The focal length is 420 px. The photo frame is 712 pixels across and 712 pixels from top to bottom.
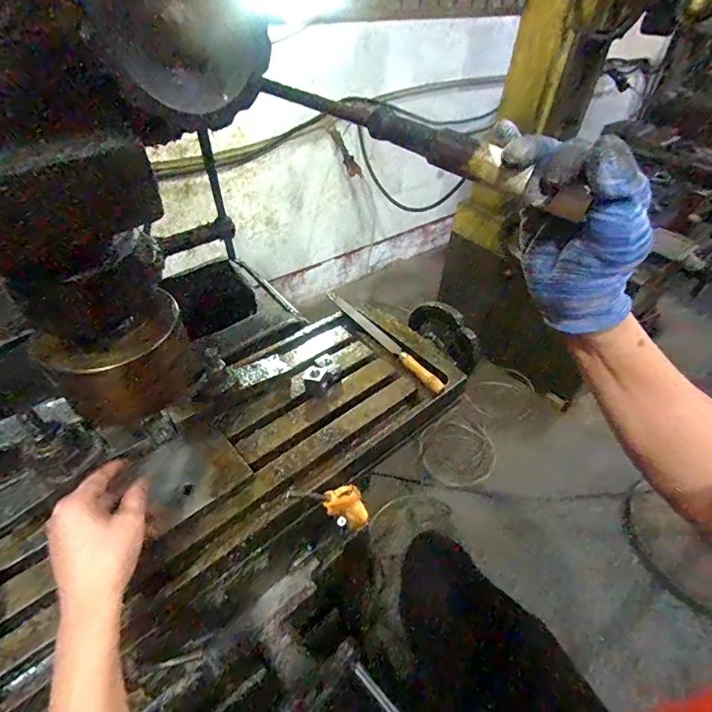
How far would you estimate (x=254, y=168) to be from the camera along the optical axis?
5.325 ft

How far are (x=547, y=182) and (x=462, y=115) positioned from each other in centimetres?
218.3

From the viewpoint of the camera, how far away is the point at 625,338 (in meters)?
0.288

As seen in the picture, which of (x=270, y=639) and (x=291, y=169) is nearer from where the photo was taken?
(x=270, y=639)

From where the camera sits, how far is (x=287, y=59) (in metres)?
1.970

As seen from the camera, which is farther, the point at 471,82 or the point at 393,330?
the point at 471,82

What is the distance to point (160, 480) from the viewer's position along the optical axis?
464 millimetres

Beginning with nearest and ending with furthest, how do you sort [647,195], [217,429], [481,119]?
[647,195], [217,429], [481,119]

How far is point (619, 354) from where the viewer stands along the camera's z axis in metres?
0.296

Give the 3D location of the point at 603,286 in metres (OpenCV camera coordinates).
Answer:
(0.152, -0.043, 0.260)

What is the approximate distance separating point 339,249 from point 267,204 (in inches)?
17.47

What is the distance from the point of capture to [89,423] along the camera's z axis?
0.453 meters

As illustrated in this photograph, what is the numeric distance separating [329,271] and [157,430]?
1.770 meters

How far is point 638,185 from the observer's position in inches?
10.10

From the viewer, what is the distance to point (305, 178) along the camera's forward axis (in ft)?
5.765

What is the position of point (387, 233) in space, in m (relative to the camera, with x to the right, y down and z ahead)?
(0.172, -0.664, 2.283)

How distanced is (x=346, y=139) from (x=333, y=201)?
25.8cm

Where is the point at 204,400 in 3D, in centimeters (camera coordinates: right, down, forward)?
(-19.1, 5.6, 53.3)

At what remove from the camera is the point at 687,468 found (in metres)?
0.330

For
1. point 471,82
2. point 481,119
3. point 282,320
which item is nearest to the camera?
point 282,320

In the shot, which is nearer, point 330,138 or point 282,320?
point 282,320

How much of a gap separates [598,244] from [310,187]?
67.90 inches

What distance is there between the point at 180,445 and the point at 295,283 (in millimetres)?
1669
